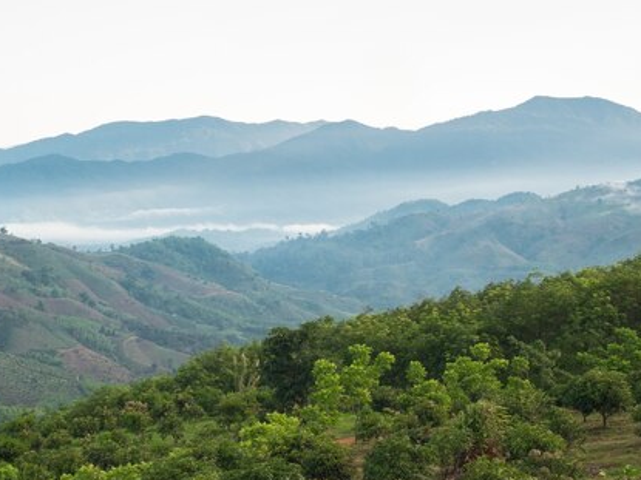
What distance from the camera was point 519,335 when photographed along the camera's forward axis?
77961 mm

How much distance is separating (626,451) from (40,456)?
40.7 meters

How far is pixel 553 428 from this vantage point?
149 ft

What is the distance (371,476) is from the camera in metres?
40.6

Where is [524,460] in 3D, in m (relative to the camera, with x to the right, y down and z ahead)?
(8.52, 9.25, 36.65)

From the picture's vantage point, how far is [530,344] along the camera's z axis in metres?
74.5

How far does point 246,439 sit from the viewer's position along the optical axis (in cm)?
5597

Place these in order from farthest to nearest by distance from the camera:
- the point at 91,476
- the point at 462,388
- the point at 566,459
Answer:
1. the point at 462,388
2. the point at 91,476
3. the point at 566,459

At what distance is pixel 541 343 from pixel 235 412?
87.5 ft

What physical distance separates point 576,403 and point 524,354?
1997 centimetres

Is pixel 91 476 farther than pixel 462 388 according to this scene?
No

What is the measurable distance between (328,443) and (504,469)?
14.6 meters

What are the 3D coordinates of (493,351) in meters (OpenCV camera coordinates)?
(14.80, 9.54, 74.92)

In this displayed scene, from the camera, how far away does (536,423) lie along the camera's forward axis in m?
45.9

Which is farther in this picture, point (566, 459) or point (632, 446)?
point (632, 446)

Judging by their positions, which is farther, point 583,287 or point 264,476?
point 583,287

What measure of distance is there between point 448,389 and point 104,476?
27265 millimetres

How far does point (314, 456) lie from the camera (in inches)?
1690

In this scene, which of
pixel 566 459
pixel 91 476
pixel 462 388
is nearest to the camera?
pixel 566 459

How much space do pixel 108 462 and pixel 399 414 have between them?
1981 centimetres

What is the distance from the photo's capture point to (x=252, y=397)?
77994 millimetres

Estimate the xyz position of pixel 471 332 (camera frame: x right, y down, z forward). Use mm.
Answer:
(13206, 8111, 76366)

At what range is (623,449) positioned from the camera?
151 feet
